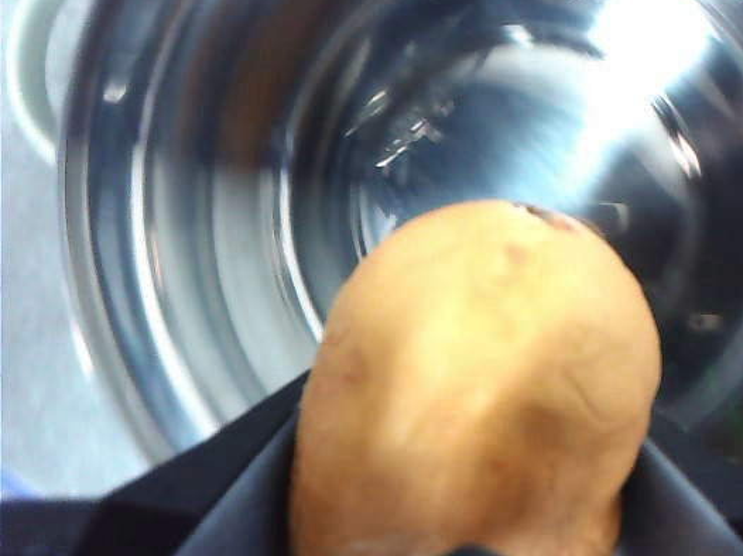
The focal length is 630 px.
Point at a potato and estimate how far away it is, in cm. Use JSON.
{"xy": [482, 390], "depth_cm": 7.8}
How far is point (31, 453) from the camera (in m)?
0.325
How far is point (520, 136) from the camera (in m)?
0.256
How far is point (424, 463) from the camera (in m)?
0.077
